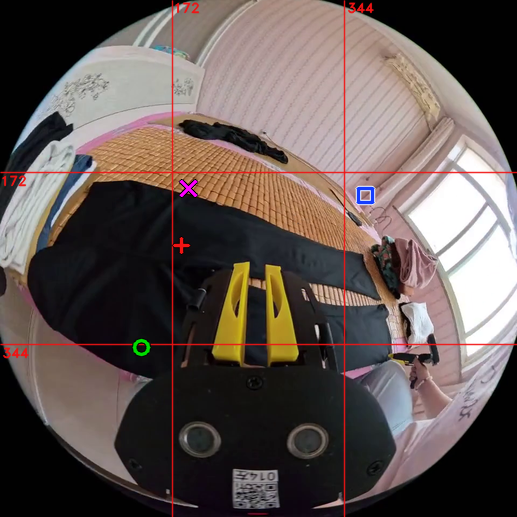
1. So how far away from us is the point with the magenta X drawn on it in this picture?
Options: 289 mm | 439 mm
439 mm
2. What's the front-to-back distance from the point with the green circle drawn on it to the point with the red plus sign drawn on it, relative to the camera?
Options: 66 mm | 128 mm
128 mm
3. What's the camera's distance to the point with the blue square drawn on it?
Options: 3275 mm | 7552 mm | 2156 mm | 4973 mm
2156 mm
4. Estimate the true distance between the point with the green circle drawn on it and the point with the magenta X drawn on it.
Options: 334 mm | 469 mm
469 mm
